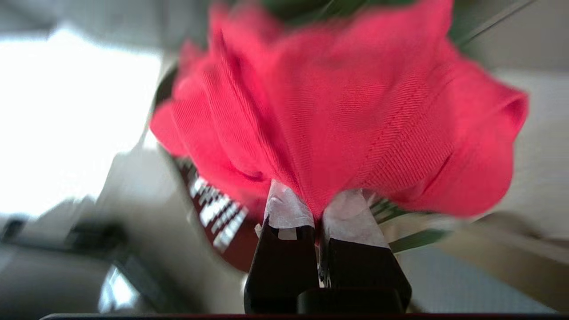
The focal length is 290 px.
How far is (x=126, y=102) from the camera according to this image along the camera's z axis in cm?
63.8

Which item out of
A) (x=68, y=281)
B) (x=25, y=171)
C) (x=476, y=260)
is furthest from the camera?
(x=25, y=171)

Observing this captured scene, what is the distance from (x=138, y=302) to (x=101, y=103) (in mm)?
453

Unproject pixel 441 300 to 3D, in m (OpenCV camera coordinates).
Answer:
(0.202, 0.181, 0.367)

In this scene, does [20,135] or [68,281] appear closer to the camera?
[68,281]

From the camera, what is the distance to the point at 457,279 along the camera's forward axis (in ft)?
1.132

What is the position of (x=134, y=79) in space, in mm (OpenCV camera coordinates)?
(-332, -177, 639)

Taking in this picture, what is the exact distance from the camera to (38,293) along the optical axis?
1.242ft

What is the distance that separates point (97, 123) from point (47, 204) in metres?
0.206

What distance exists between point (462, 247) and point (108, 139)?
0.684 metres

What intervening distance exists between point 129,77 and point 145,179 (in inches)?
9.06

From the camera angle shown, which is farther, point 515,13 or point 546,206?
point 546,206

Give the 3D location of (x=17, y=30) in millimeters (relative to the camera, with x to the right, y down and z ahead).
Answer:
(-555, -269, 600)

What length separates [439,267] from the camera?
38.4 centimetres

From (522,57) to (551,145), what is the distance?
0.930 ft

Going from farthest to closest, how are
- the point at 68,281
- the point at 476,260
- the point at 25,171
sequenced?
the point at 25,171 > the point at 68,281 > the point at 476,260

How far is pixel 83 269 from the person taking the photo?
38.1 cm

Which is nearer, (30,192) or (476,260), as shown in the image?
(476,260)

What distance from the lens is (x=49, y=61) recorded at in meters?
0.627

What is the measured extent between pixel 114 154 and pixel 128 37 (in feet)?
0.817

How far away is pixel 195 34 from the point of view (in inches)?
21.20

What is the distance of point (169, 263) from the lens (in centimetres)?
63.6

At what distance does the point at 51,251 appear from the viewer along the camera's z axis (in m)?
0.380
